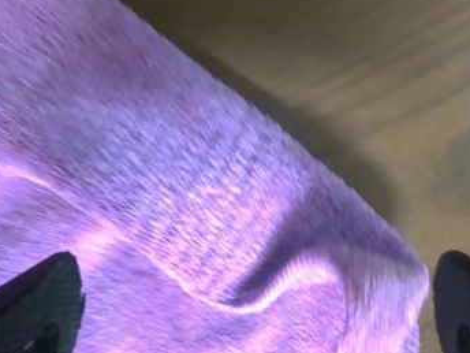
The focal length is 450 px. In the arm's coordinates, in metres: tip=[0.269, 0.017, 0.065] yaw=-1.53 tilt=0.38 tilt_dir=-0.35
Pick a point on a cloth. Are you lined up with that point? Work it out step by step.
Cloth: at (32, 136)
Where the gripper would land: (230, 223)
Error right in the image ≈ -0.058 m
Error up in the image ≈ 0.029 m
Image right, in the arm's axes = (cos(yaw), sin(yaw)) = (cos(-1.53), sin(-1.53)) = (0.041, -0.999)
Image up, in the arm's axes = (-sin(yaw), cos(yaw)) = (0.999, 0.041)
Move = error right × image right + error up × image up = -0.058 × (0.041, -0.999) + 0.029 × (0.999, 0.041) = (0.027, 0.059) m
New position = tip + move = (0.269, 0.017) + (0.027, 0.059) = (0.296, 0.076) m
Distance to move = √(0.027² + 0.059²) = 0.065 m
Lined up (within 0.02 m)? 0.065 ≥ 0.02, so no
